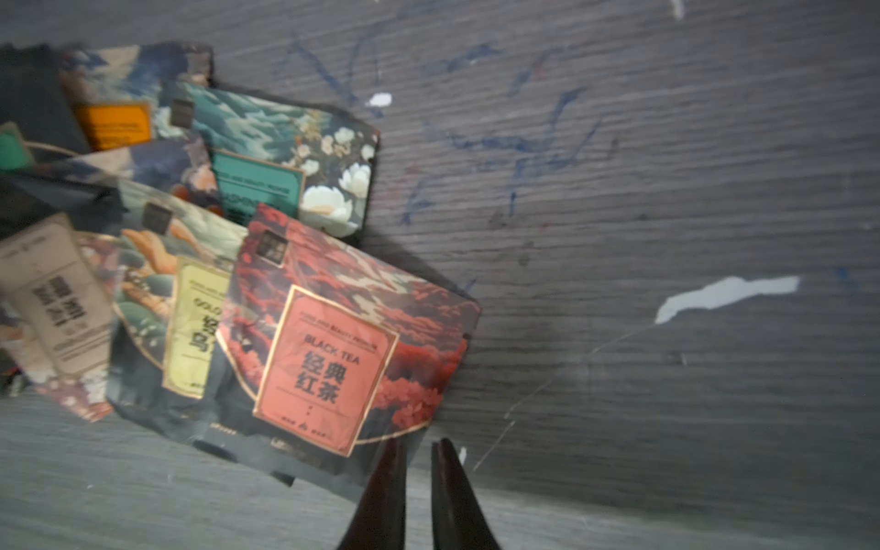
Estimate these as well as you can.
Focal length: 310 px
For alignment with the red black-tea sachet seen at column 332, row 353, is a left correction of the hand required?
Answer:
yep
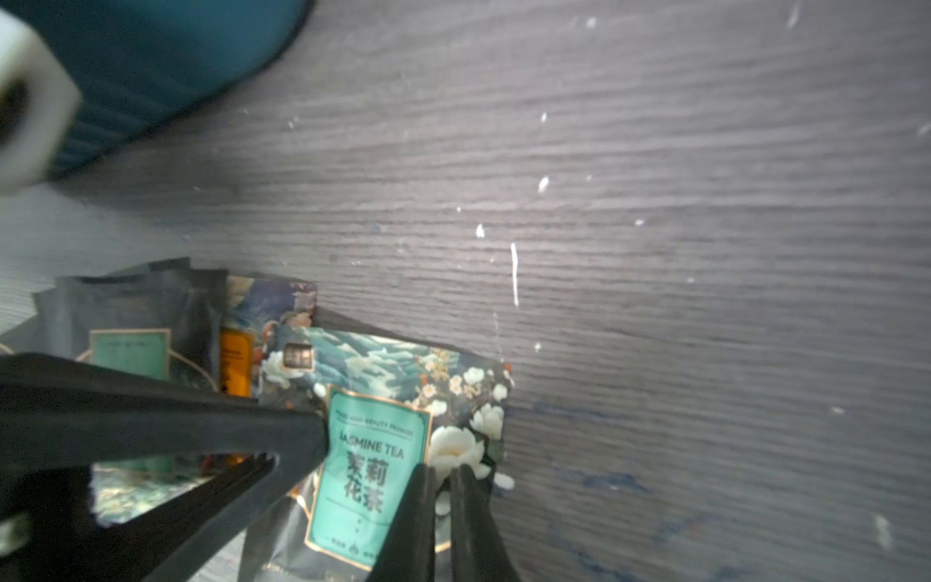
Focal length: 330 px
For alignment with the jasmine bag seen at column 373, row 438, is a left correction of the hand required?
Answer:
yep
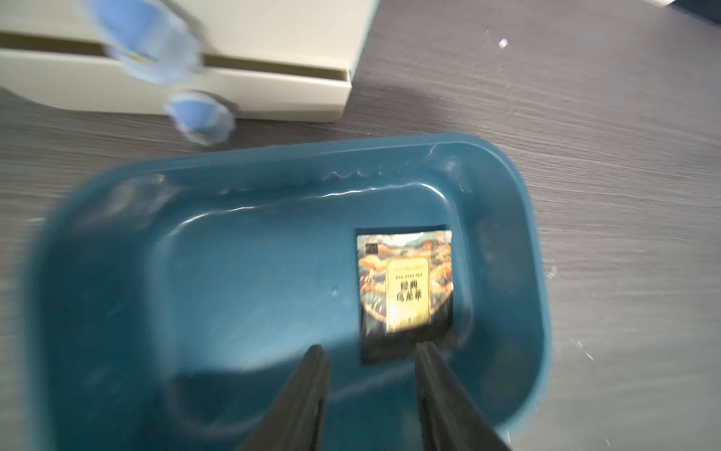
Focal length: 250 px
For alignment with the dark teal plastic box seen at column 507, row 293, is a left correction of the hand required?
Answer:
nope
